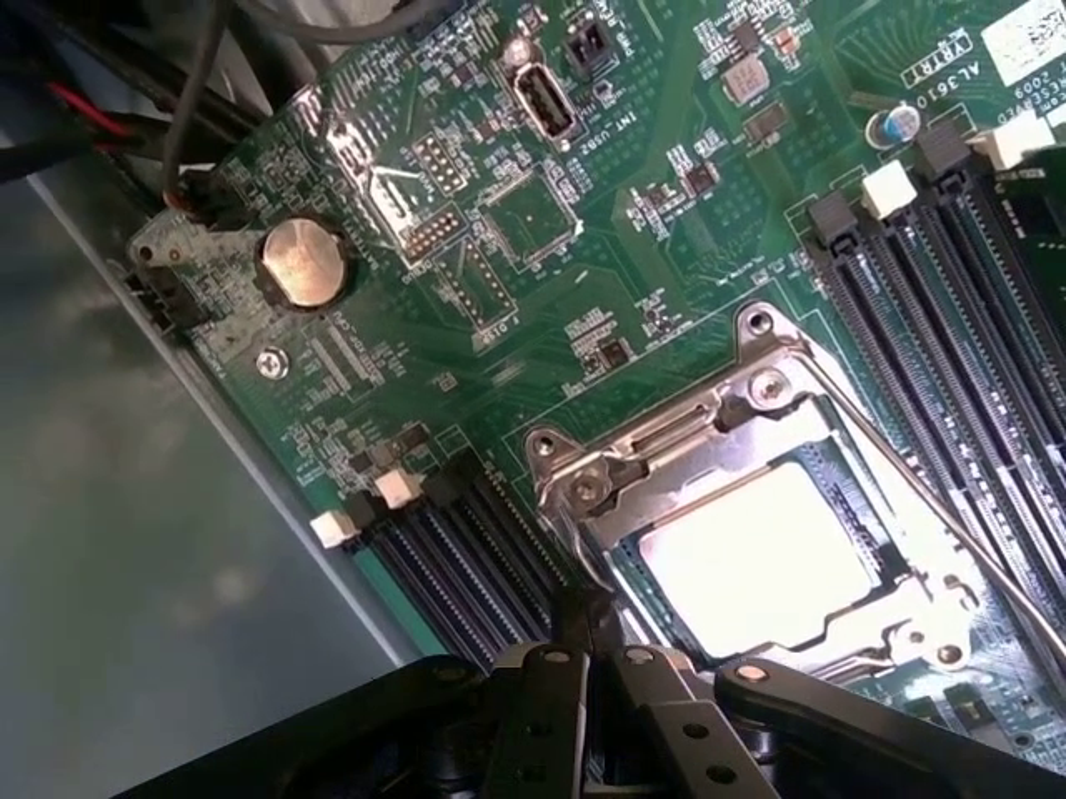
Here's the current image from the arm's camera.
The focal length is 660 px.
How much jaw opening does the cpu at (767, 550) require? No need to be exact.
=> 4 centimetres
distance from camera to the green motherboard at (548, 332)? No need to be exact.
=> 15 centimetres
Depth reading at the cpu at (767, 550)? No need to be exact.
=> 15 centimetres
